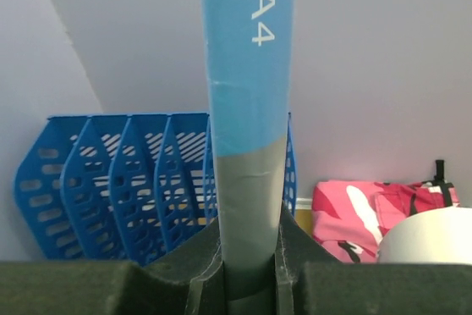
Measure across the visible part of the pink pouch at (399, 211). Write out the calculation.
Actual size ≈ 28.5 cm
Edge pixels: (313, 228), (457, 201)
Size in the image = √((457 − 313)² + (228 − 201)²) = 147 px
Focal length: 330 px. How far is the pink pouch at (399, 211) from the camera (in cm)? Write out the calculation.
Depth = focal length × actual size ÷ size in the image = 330 × 28.5 ÷ 147 = 64.0 cm
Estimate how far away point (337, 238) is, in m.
0.607
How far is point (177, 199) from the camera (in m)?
0.491
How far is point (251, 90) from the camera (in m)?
0.070
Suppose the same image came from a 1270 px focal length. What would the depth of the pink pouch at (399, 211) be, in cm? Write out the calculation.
Depth = focal length × actual size ÷ size in the image = 1270 × 28.5 ÷ 147 = 246.2 cm
